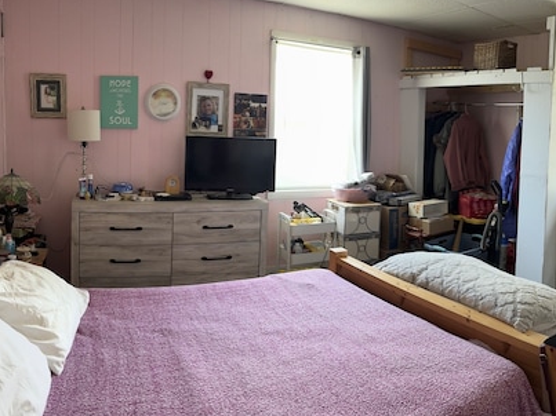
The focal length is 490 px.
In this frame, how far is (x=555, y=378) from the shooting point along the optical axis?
1.44 metres

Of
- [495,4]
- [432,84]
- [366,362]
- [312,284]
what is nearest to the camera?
[366,362]

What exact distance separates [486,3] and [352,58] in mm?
1245

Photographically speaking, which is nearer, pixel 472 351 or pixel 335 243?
pixel 472 351

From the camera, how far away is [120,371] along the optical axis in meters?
1.56

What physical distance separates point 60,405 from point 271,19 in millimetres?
3332

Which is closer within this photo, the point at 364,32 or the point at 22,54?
the point at 22,54

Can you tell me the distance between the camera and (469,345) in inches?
64.7

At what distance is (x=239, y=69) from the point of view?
155 inches

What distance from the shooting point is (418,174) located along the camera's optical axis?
462 cm

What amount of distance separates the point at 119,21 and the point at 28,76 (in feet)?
2.38

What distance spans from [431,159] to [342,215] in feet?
4.52

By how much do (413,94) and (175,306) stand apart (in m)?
3.34

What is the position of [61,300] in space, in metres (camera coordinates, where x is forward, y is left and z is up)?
(1.83, 0.75, -0.32)

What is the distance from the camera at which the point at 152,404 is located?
4.52 feet

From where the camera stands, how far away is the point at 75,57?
3.59m

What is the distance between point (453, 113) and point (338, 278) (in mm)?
3002

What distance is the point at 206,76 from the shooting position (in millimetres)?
3850

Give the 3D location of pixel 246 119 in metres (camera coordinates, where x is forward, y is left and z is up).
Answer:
(3.98, 0.25, 0.72)

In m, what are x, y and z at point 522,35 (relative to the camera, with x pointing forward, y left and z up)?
(4.39, -2.32, 1.64)

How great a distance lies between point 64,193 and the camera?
3.69 meters

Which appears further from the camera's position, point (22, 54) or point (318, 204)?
point (318, 204)

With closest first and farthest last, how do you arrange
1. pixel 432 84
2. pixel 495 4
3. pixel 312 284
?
pixel 312 284
pixel 495 4
pixel 432 84
